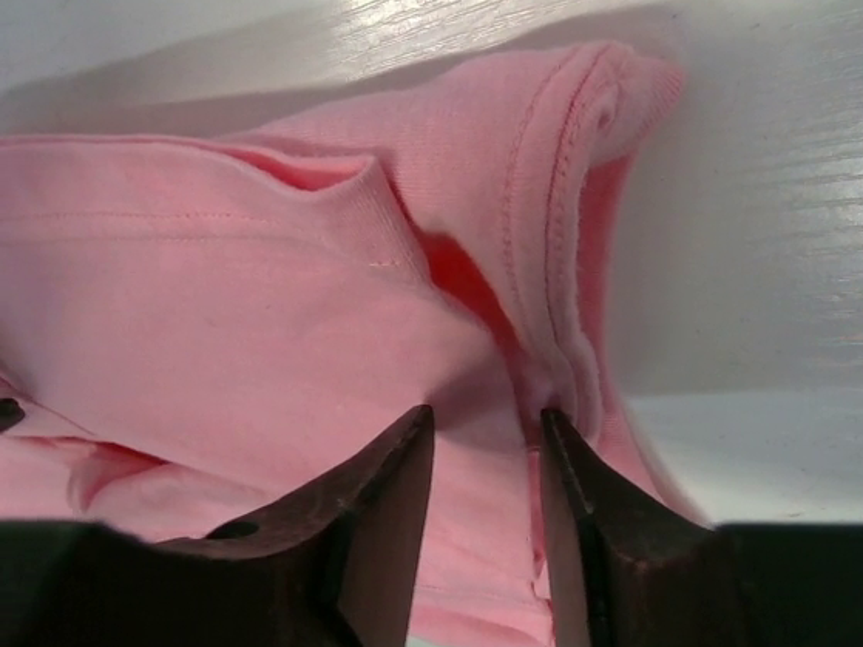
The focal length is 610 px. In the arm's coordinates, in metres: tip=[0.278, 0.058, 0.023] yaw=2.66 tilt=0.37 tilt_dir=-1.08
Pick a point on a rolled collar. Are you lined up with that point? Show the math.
Rolled collar: pixel (565, 210)
Where the gripper would land: (484, 420)
Error right in the image ≈ 0.017 m
Error up in the image ≈ 0.058 m
Image right, in the arm's axes = (cos(yaw), sin(yaw)) = (cos(2.66), sin(2.66)) = (-0.886, 0.463)
Image up, in the arm's axes = (-sin(yaw), cos(yaw)) = (-0.463, -0.886)
Move = error right × image right + error up × image up = 0.017 × (-0.886, 0.463) + 0.058 × (-0.463, -0.886) = (-0.042, -0.044) m
New position = tip + move = (0.278, 0.058) + (-0.042, -0.044) = (0.236, 0.014) m
Distance to move = √((-0.042)² + (-0.044)²) = 0.061 m
Lined up (within 0.02 m)? 0.061 ≥ 0.02, so no
